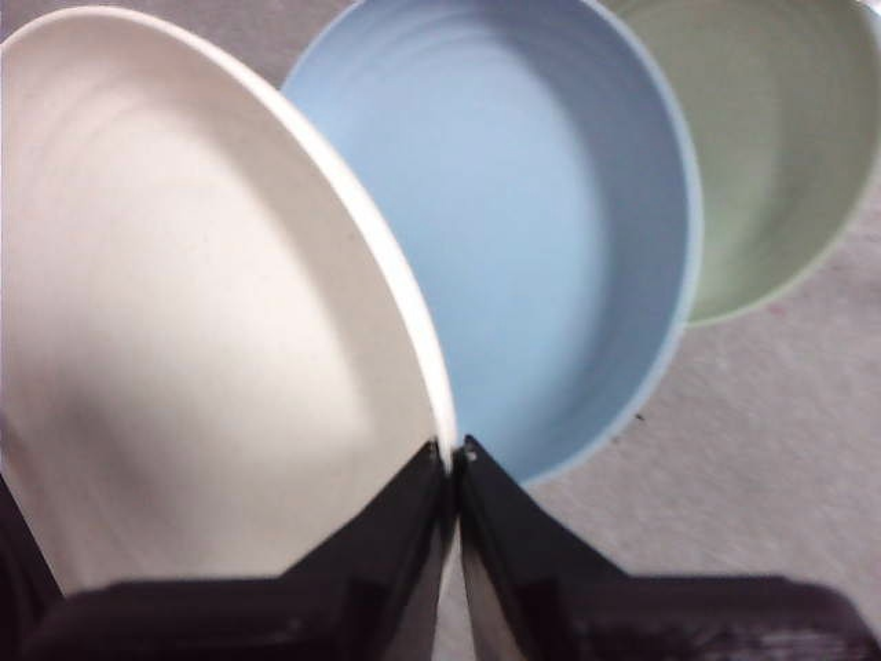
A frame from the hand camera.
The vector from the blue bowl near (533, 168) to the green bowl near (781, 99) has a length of 16.2 cm.
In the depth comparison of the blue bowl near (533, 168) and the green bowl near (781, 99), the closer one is the blue bowl.
